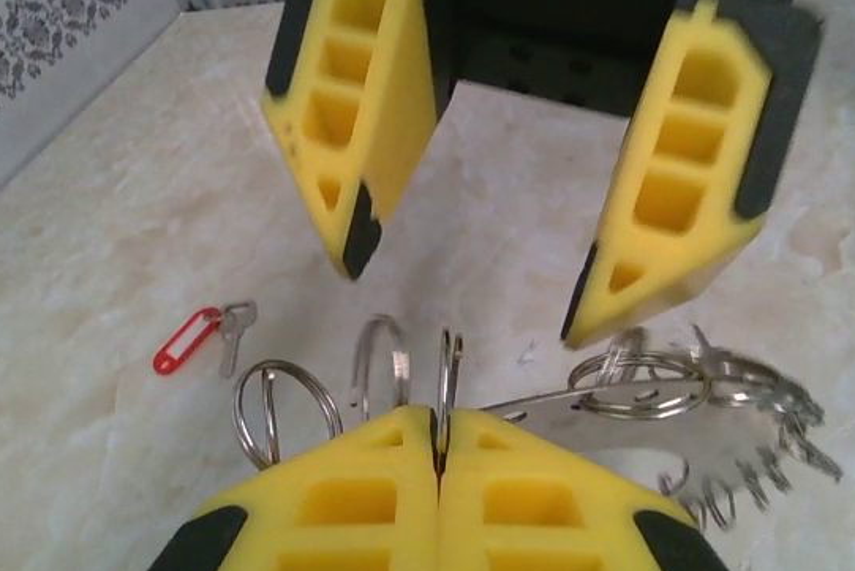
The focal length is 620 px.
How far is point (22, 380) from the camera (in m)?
0.38
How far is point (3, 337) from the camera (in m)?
0.41
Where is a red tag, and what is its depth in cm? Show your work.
Position in the image: (204, 321)
Endpoints: (156, 372), (216, 309)
Size in pixels = √((216 − 156)² + (372 − 309)²) = 87 px
True size ≈ 4.8 cm
Distance = focal length × true size / size in pixels = 620 × 4.8 / 87 = 34.2 cm
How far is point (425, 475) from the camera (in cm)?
7.1
